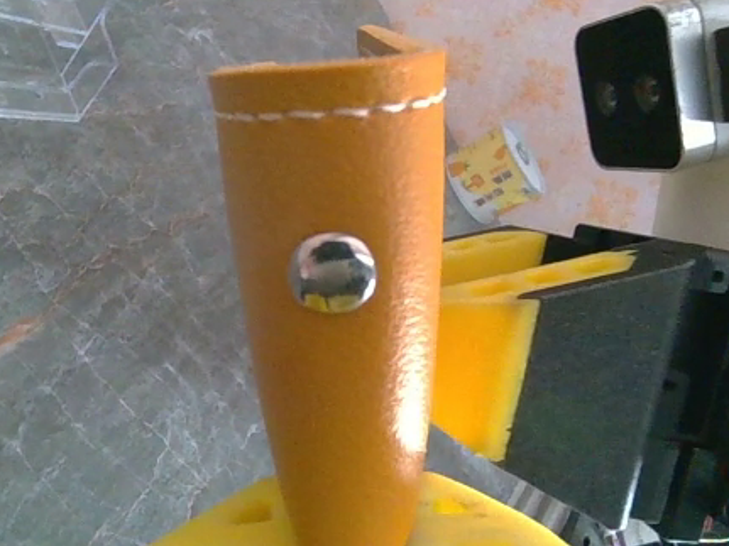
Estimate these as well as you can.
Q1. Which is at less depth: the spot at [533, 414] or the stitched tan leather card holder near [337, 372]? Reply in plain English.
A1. The spot at [533, 414] and the stitched tan leather card holder near [337, 372] differ in depth, and the closer of them is the stitched tan leather card holder near [337, 372].

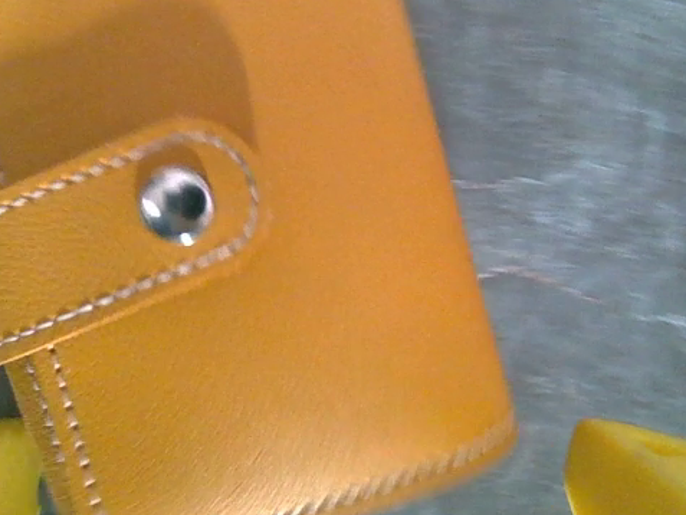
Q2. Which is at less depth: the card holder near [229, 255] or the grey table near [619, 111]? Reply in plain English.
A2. The card holder near [229, 255] and the grey table near [619, 111] differ in depth, and the closer of them is the card holder.

